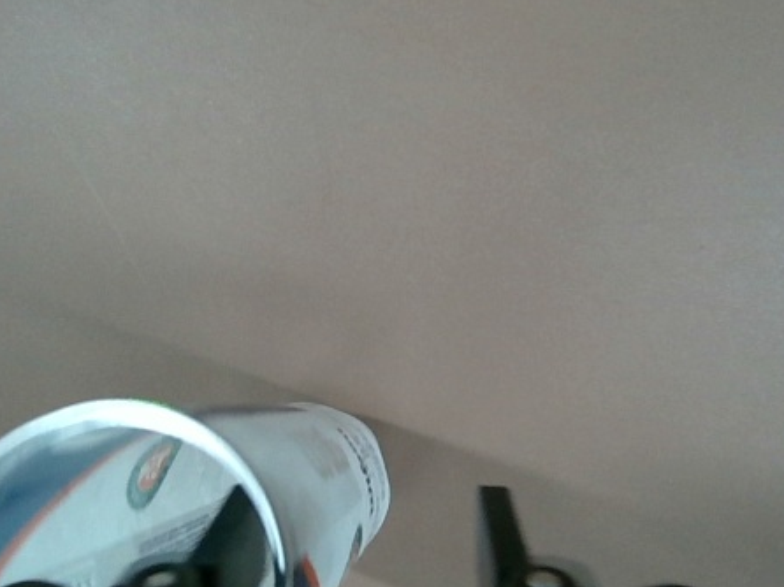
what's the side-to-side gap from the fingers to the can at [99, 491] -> left by 7.8cm
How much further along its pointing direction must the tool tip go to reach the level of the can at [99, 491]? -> 2.7cm
